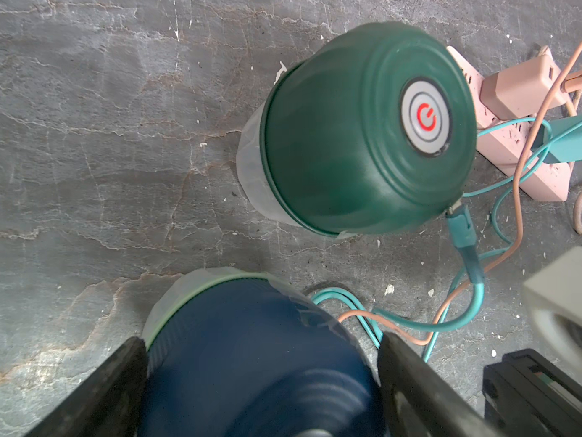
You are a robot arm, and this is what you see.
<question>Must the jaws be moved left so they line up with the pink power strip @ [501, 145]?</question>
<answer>no</answer>
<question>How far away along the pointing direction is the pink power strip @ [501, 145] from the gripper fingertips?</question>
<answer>about 8.0 in</answer>
